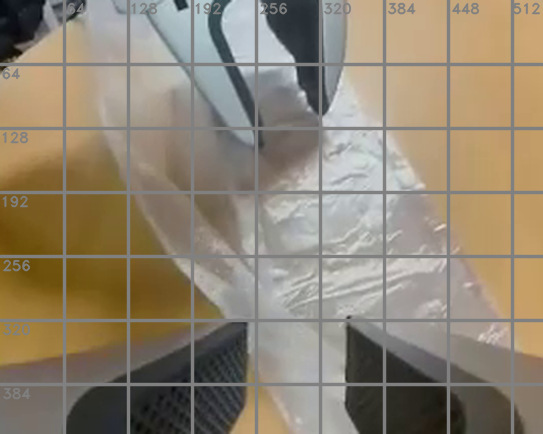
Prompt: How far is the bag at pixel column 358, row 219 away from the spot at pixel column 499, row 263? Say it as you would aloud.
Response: Eighty-five millimetres

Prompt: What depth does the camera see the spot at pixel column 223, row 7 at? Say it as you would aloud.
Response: One hundred twenty-eight millimetres

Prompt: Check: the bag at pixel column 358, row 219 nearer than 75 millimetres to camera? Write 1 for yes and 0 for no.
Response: 0

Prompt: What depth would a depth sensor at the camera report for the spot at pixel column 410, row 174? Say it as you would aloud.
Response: One hundred seventy-one millimetres

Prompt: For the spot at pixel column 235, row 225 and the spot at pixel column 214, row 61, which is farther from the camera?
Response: The spot at pixel column 235, row 225

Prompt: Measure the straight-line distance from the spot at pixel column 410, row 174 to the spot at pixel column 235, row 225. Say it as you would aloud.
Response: One hundred eight millimetres

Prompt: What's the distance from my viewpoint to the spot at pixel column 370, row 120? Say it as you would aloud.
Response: One hundred ninety-one millimetres

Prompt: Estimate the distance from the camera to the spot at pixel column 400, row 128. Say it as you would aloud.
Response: One hundred eighty-eight millimetres

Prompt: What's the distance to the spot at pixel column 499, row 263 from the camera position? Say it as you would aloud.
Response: One hundred forty-four millimetres

